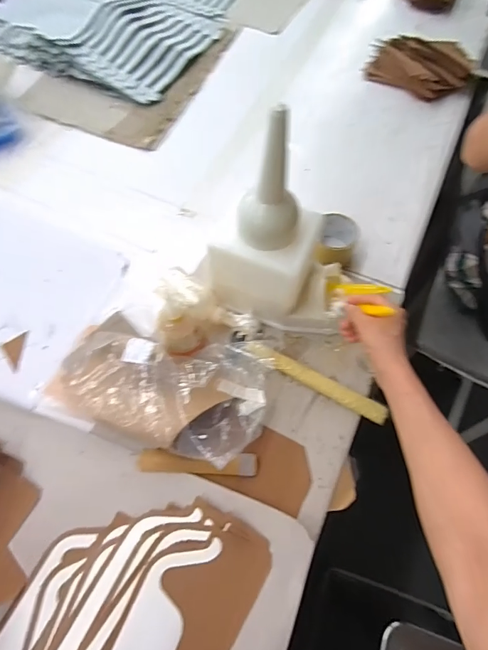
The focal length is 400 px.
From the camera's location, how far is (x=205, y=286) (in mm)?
659

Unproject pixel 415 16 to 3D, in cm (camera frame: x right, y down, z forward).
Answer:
(52.7, -95.2, 123.9)

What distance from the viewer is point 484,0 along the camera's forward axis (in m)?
1.227

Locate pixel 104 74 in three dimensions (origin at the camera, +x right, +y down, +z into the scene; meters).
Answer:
(-0.339, -0.612, 0.981)

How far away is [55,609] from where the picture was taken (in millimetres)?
515

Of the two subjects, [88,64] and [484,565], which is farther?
[88,64]

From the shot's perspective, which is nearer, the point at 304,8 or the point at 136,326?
the point at 136,326

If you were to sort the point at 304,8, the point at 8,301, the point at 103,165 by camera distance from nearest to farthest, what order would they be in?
the point at 8,301
the point at 103,165
the point at 304,8

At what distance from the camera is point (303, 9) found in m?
1.212

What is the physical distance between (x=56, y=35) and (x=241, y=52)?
0.472m

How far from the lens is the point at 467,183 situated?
42.59 inches

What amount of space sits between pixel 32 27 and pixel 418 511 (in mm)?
1371

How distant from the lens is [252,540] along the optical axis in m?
0.540

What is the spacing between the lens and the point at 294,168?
927 mm

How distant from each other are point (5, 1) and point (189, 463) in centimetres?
137.7

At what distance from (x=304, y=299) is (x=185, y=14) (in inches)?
38.73

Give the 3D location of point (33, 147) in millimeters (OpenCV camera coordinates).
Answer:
(-456, -385, 873)

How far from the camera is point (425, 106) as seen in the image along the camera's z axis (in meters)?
0.964

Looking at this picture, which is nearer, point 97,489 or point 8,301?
point 97,489

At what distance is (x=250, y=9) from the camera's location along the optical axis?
1.183 metres

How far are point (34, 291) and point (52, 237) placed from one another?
11.5 centimetres

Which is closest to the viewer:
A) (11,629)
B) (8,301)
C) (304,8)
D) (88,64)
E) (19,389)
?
(11,629)

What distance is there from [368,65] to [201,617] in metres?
1.257
